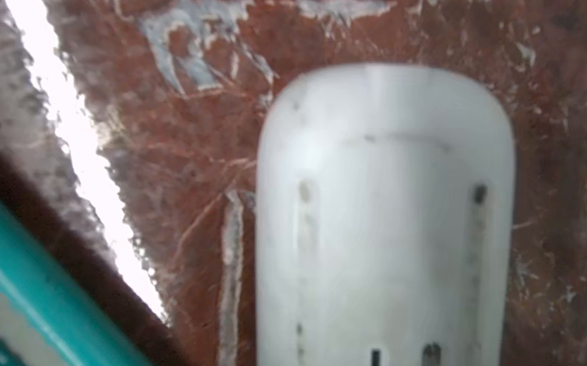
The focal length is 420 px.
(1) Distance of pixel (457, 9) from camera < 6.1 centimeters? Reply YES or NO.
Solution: NO
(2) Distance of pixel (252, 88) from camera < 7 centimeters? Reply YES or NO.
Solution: NO
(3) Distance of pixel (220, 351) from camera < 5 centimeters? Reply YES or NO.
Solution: NO
